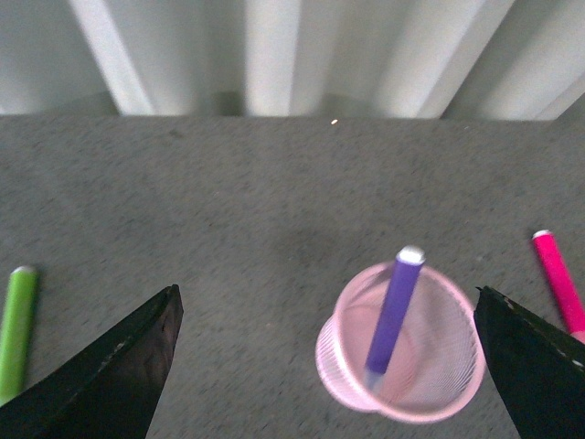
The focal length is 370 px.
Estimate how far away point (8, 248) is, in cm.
30.9
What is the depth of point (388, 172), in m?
0.389
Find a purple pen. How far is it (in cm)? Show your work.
Pixel: (409, 262)
Edges: (380, 314), (402, 321)
Size in the image = √((402 - 380)² + (321 - 314)²) = 23 px
Real size ≈ 1.4 cm
Depth = focal length × real size / size in the image = 370 × 1.4 / 23 = 22.5 cm
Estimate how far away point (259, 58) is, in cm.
35.1
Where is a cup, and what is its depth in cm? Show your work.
Pixel: (435, 370)
Edges: (386, 416), (422, 268)
Size in the image = √((422 - 386)² + (416 - 268)²) = 152 px
Real size ≈ 8.9 cm
Depth = focal length × real size / size in the image = 370 × 8.9 / 152 = 21.7 cm
